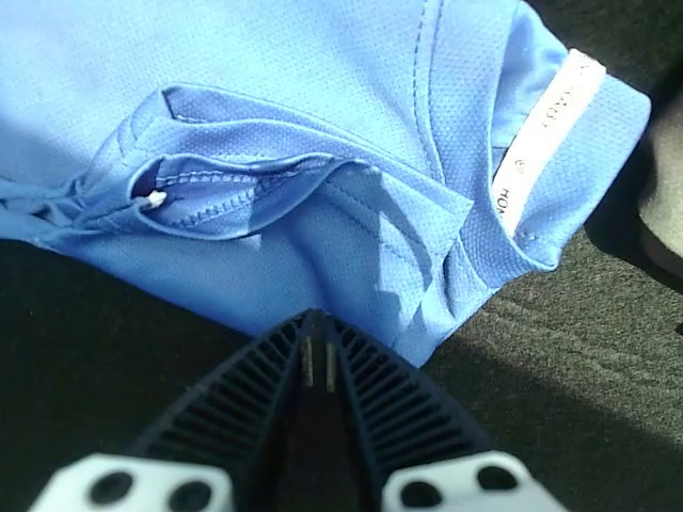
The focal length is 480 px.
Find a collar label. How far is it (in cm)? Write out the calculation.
Position in the image: (539, 132)
Opposite edges: (519, 130), (556, 151)
Apparent span = sqrt((556 - 519)^2 + (151 - 130)^2) = 43 px
True span ≈ 1.3 cm
Depth = focal length * true span / apparent span = 480 * 1.3 / 43 = 14.5 cm
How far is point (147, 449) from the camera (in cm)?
8.2
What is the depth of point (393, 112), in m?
0.14
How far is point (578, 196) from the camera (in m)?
0.14
